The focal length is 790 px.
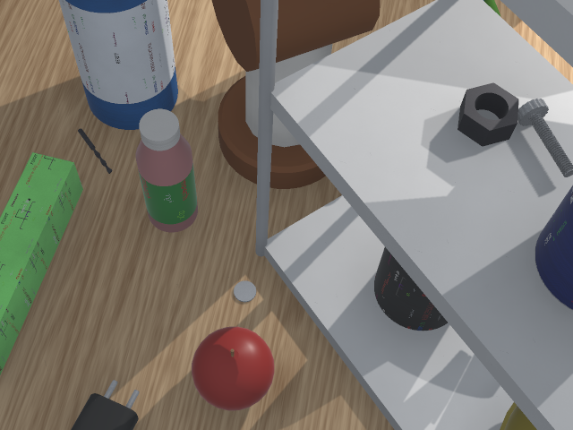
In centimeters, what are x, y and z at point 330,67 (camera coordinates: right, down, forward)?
(2.8, -9.5, 51.0)

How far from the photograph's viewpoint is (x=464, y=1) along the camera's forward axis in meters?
0.544

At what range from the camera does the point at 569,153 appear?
484 mm

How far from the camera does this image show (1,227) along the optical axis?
645mm

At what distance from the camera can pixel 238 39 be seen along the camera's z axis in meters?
0.591

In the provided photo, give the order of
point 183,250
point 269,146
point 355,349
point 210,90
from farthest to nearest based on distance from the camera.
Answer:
point 210,90 > point 183,250 > point 355,349 > point 269,146

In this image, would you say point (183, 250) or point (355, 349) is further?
point (183, 250)

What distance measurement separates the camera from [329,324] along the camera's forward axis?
64.7 cm

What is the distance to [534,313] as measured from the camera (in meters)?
0.431

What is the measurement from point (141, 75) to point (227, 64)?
0.423 feet

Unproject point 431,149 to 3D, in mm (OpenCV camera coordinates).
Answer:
(88, -40, 482)

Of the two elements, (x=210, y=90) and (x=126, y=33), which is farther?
(x=210, y=90)

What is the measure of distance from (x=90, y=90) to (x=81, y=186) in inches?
3.47

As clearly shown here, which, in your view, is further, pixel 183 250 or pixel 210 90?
pixel 210 90

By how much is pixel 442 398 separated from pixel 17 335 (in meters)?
0.345

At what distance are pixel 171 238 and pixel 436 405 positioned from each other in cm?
26.5

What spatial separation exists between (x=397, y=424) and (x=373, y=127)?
0.249 meters

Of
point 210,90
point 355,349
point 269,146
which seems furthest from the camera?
point 210,90

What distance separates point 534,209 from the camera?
18.25 inches

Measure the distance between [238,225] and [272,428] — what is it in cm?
18.4

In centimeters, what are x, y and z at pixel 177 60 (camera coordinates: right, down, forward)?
(-11.0, -15.6, 80.0)

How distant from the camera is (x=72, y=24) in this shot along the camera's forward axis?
64.8 centimetres

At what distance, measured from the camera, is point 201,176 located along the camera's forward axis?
73.3cm
